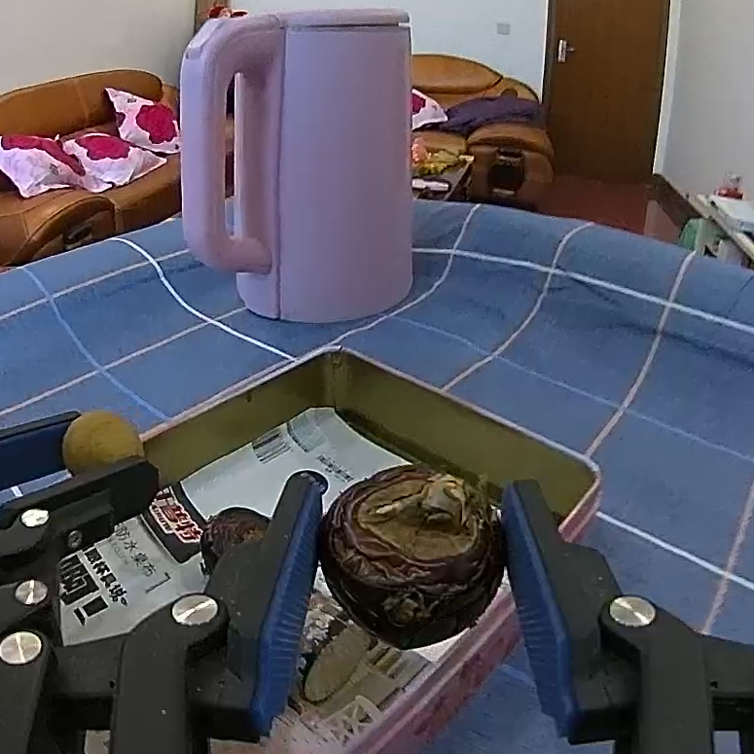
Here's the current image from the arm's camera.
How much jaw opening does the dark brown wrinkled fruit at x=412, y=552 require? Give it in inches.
1.4
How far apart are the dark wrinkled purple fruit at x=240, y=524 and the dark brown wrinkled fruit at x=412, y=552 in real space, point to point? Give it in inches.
4.9
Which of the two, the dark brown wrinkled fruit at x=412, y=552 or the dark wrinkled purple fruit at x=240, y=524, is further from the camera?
dark wrinkled purple fruit
